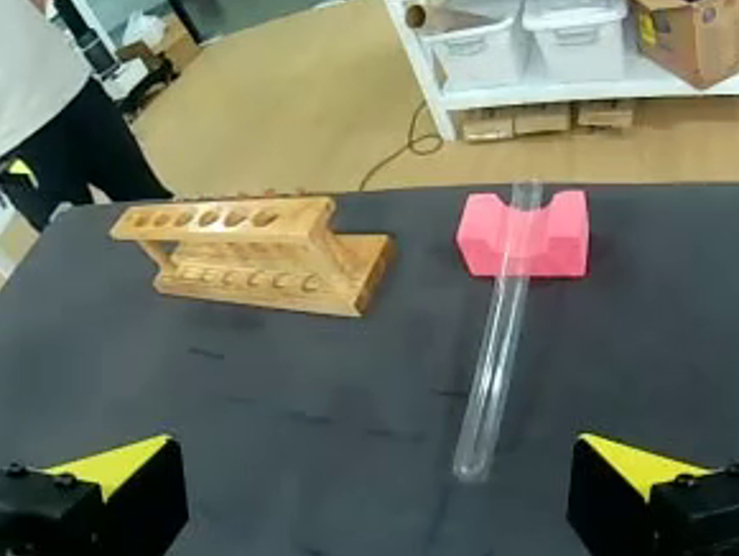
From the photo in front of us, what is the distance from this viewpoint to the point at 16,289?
0.675m

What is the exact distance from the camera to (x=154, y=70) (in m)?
3.581

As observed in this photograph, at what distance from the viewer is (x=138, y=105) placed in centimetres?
363.1

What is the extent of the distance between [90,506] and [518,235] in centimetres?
30.8

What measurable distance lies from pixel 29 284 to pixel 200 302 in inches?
15.26

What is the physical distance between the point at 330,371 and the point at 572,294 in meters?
0.169

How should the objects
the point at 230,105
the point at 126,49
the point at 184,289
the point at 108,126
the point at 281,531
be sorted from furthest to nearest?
the point at 126,49 → the point at 230,105 → the point at 108,126 → the point at 184,289 → the point at 281,531

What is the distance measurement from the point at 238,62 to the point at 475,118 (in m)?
2.198

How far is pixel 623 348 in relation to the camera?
28.8 cm

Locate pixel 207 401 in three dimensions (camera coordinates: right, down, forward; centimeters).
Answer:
(-12.3, 9.4, 39.0)

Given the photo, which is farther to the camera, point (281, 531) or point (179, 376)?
point (179, 376)

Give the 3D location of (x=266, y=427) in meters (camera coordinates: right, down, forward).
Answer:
(-0.071, 0.102, 0.354)

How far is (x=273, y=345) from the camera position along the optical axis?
1.318 ft

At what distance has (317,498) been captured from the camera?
30.5 cm

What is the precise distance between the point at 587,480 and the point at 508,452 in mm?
196

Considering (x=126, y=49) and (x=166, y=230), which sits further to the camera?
(x=126, y=49)

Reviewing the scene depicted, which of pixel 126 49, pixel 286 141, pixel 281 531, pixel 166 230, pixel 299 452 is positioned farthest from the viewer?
pixel 126 49

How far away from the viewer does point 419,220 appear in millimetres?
429

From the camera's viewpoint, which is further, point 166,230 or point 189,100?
point 189,100

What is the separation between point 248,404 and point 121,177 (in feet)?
3.618

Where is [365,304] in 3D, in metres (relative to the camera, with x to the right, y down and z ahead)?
(-0.003, 0.019, 0.388)

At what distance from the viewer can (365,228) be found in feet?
1.473

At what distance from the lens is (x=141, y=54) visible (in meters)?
3.592
